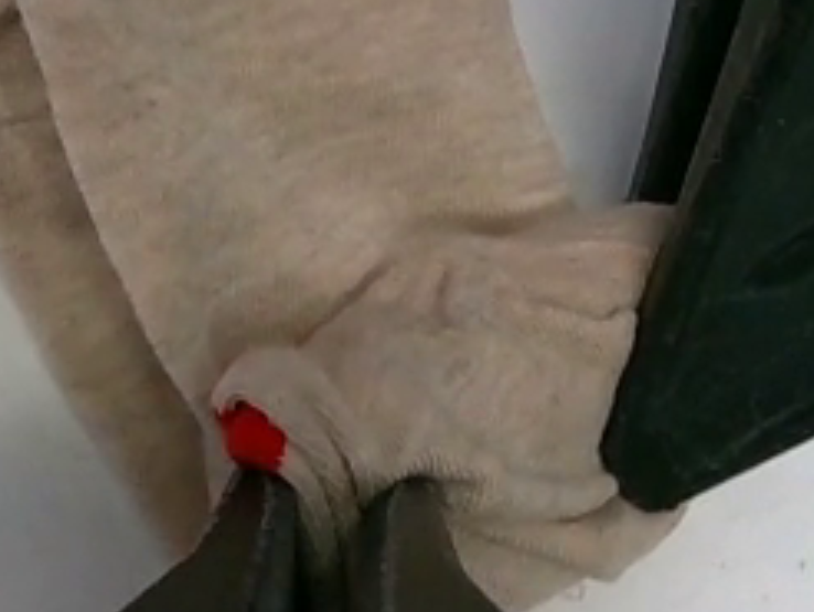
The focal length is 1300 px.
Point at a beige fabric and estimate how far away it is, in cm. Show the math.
Pixel: (256, 157)
Edge pixels: (47, 359), (530, 96)
Size in pixels = sqrt((530 - 47)**2 + (359 - 96)**2) = 550 px
Physical size ~ 7.2 cm
Depth = focal length * physical size / size in pixels = 1300 * 7.2 / 550 = 17.0 cm
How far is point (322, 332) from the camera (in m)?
0.15
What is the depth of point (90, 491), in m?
0.16
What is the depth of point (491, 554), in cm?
15.5
